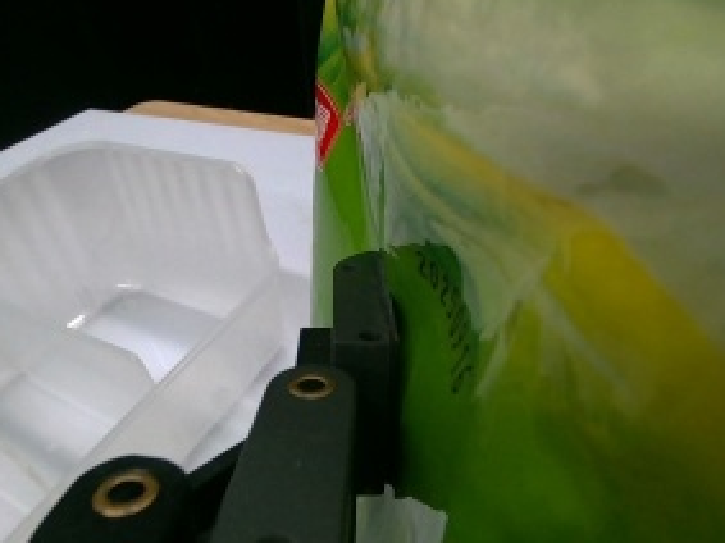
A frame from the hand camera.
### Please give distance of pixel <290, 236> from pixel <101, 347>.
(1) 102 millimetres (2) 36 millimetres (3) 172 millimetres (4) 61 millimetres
3

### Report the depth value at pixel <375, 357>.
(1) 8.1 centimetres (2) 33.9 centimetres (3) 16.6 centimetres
1

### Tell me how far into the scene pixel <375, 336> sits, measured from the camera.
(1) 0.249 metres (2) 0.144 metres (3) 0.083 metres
3

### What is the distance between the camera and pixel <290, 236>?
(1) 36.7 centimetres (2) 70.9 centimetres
1

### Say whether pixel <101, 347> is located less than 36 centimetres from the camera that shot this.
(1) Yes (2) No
1

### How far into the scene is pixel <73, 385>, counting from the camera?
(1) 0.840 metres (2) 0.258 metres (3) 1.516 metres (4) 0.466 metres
2

